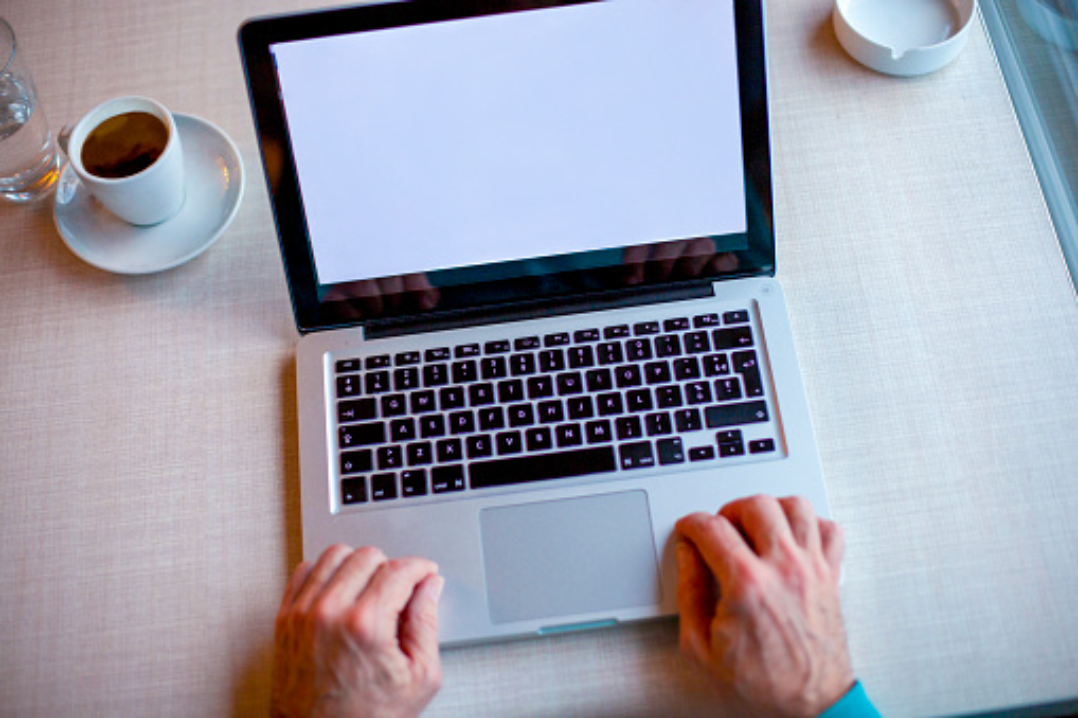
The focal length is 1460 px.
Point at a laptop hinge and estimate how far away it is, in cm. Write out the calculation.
Pixel: (539, 310)
Endpoints: (365, 331), (712, 289)
Apparent span = √((712 − 365)² + (331 − 289)²) = 350 px
True span ≈ 22.9 cm
Distance from the camera = focal length × true span / apparent span = 1460 × 22.9 / 350 = 95.5 cm
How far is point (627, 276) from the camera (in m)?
0.942
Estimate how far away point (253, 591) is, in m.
0.911
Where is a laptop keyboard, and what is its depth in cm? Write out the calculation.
Pixel: (549, 407)
Endpoints: (337, 433), (761, 382)
Apparent span = √((761 − 337)² + (433 − 382)²) = 427 px
True span ≈ 26.9 cm
Distance from the camera = focal length × true span / apparent span = 1460 × 26.9 / 427 = 92.0 cm
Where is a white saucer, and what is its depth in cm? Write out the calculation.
Pixel: (170, 234)
Endpoints: (70, 248), (242, 170)
Apparent span = √((242 − 70)² + (248 − 170)²) = 189 px
True span ≈ 12.9 cm
Distance from the camera = focal length × true span / apparent span = 1460 × 12.9 / 189 = 99.7 cm
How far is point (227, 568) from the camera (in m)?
0.917
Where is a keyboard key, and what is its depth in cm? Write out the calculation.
Pixel: (541, 467)
Endpoints: (469, 475), (613, 458)
Apparent span = √((613 − 469)² + (475 − 458)²) = 145 px
True span ≈ 9.0 cm
Distance from the camera = focal length × true span / apparent span = 1460 × 9.0 / 145 = 90.6 cm
